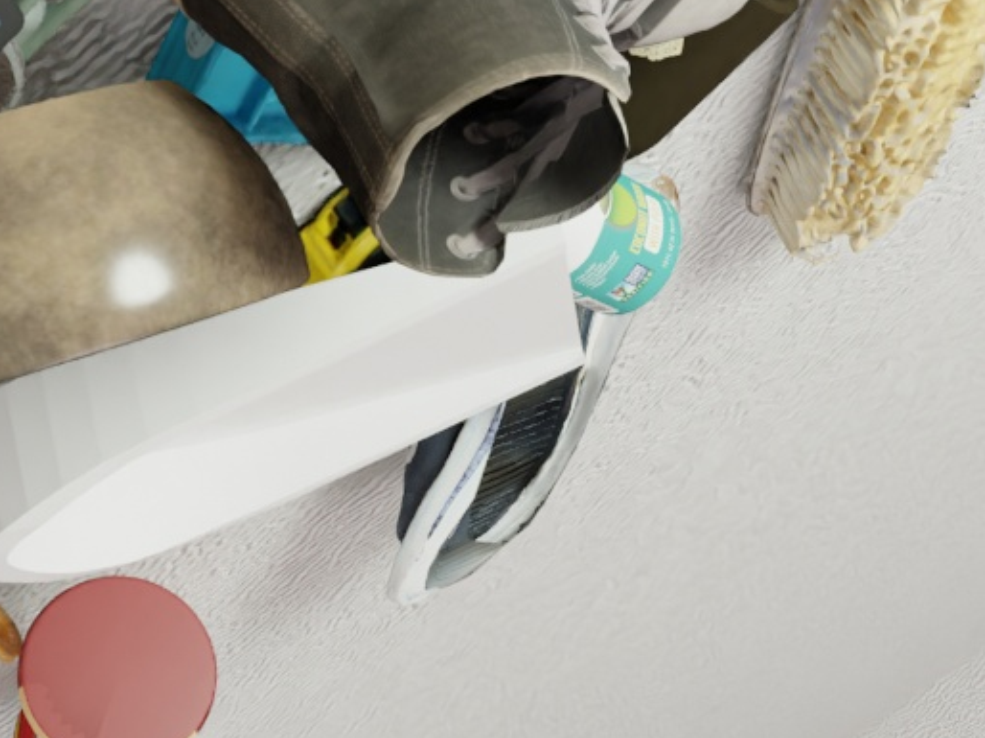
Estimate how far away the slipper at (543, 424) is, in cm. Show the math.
Edges: (674, 193), (393, 600)
Physical size across the view ≈ 24.3 cm
Size in pixels = sqrt((674 - 393)^2 + (600 - 193)^2) = 495 px
Focal length ≈ 1760 px
Depth = focal length * physical size / size in pixels = 1760 * 24.3 / 495 = 86.4 cm
